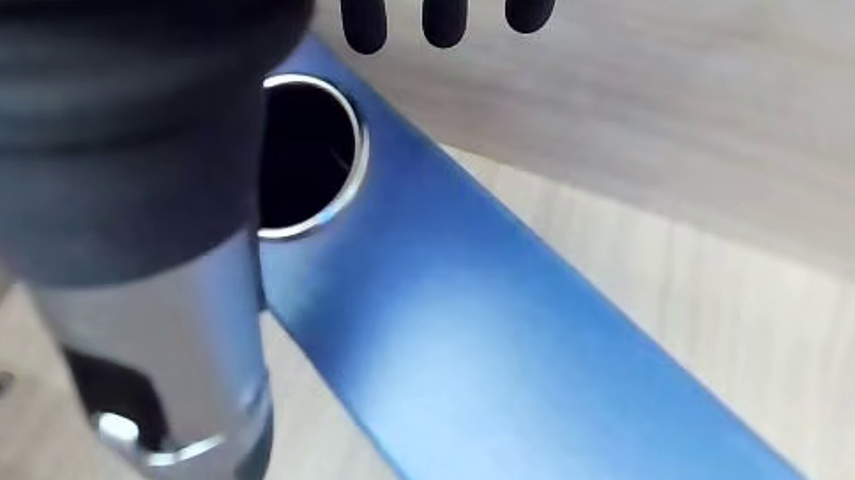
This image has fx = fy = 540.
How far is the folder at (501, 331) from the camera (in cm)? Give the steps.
True size ≈ 6.2 cm
Opposite edges: (386, 458), (565, 261)
Apparent size = √((565 - 386)² + (458 - 261)²) = 266 px
Depth = focal length × true size / apparent size = 540 × 6.2 / 266 = 12.6 cm
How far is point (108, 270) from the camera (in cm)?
6.5
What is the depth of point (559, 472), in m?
0.104
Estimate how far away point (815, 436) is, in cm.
29.1
